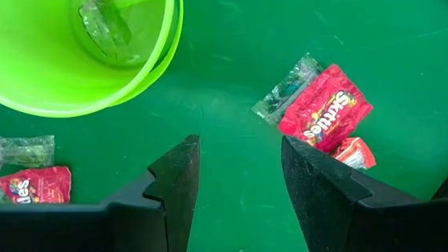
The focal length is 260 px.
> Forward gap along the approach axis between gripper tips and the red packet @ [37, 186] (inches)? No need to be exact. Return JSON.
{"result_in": 5}
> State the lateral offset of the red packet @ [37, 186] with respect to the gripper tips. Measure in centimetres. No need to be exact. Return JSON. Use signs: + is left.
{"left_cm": 21}
